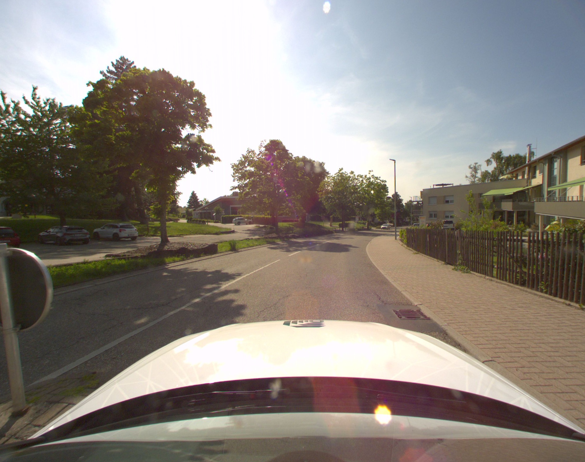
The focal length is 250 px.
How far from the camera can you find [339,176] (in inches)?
1712

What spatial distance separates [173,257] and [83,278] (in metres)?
4.32

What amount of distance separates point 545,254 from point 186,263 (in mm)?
11251

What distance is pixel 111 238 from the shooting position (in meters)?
23.0

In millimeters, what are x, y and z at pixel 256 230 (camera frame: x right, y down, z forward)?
(-6018, -153, 42028)

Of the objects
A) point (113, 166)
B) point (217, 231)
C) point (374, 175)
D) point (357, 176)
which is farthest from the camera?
point (374, 175)

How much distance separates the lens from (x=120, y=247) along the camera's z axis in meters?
18.9

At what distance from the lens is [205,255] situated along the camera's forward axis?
12951 mm

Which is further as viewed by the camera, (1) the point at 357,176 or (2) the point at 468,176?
(2) the point at 468,176

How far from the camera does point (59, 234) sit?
18.9 metres

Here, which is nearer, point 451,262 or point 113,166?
point 451,262

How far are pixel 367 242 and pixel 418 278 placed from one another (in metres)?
16.5

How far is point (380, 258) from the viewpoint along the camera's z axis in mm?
11178

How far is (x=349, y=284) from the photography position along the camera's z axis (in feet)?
21.4

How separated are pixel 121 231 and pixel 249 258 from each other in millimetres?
16851

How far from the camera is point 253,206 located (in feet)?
146

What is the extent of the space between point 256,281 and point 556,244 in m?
6.60

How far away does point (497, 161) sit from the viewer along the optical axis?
180ft

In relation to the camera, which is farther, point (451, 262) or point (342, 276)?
point (451, 262)

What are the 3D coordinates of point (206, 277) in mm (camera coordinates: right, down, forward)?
(-2658, 1410, 7790)

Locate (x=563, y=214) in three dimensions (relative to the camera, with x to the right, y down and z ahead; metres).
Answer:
(19.01, -1.15, 16.87)

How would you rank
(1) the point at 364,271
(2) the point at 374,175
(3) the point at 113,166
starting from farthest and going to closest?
(2) the point at 374,175
(3) the point at 113,166
(1) the point at 364,271

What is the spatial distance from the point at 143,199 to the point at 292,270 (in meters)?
34.9
